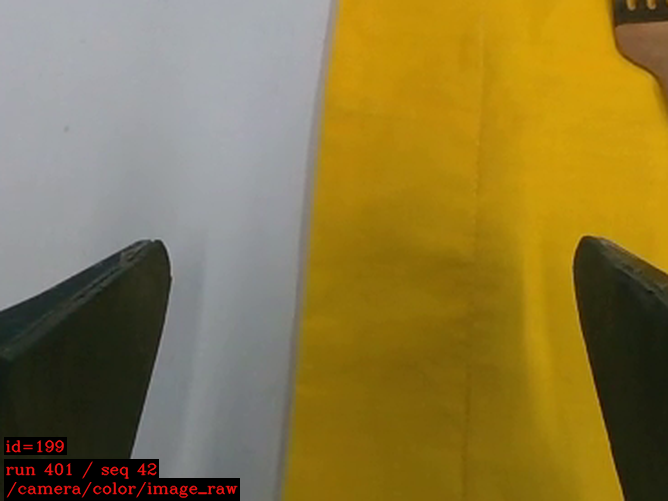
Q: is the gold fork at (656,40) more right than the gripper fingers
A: yes
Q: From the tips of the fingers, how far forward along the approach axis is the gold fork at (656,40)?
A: roughly 0.081 m
